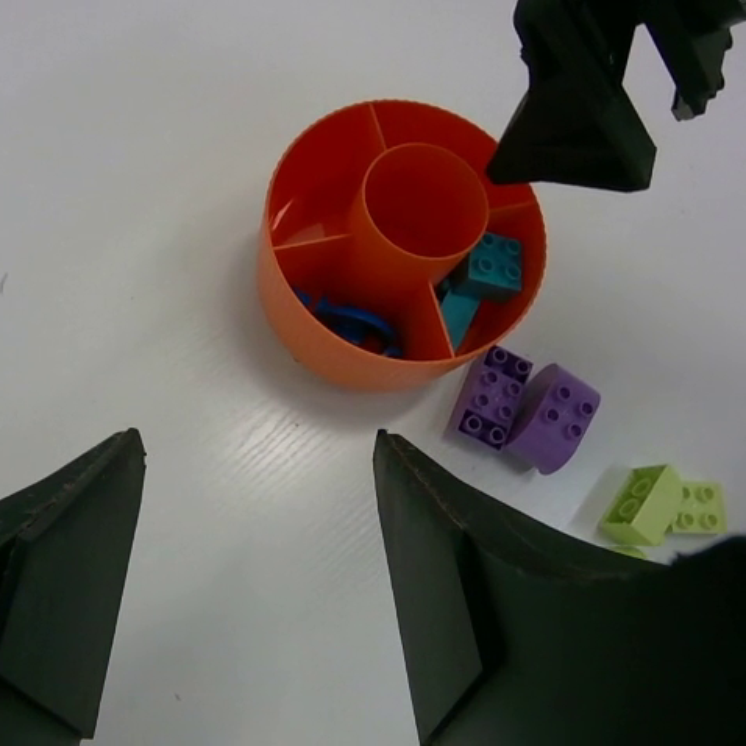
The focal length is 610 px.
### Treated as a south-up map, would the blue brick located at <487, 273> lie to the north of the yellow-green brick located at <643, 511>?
no

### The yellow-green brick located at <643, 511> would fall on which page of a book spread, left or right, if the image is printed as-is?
right

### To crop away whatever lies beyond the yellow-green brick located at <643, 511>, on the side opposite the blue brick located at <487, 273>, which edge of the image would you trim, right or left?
right

